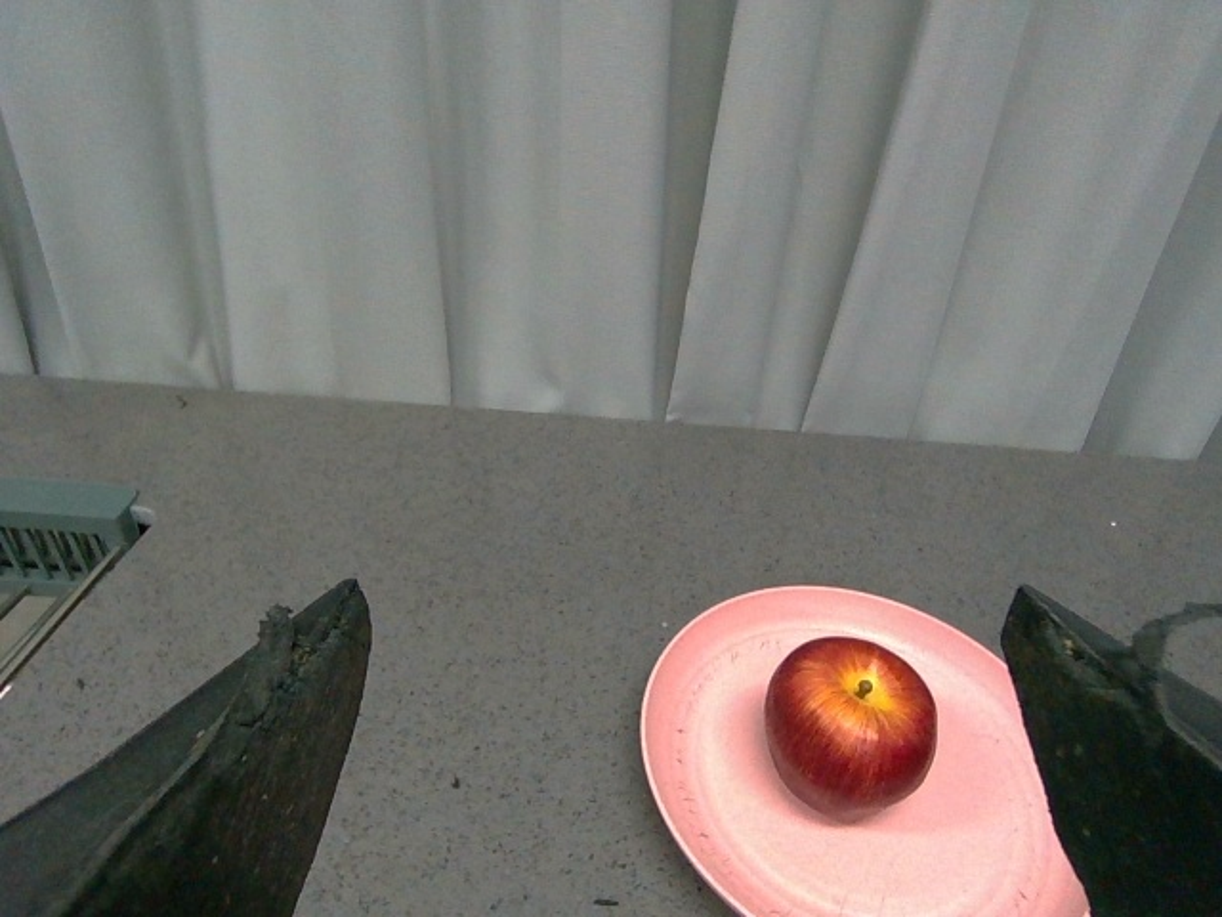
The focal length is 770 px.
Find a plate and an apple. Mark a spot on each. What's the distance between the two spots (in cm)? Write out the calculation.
Plate: at (969, 849), depth ≈ 36.8 cm
Apple: at (850, 711), depth ≈ 34.9 cm
Gap across the image ≈ 9.8 cm
Depth gap = 36.8 - 34.9 = 1.9 cm
Distance = √(gap across the image² + depth gap²) = √(9.8² + 1.9²) = 10.0 cm
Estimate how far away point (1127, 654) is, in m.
0.082
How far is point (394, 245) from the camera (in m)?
0.634
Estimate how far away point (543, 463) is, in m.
0.647
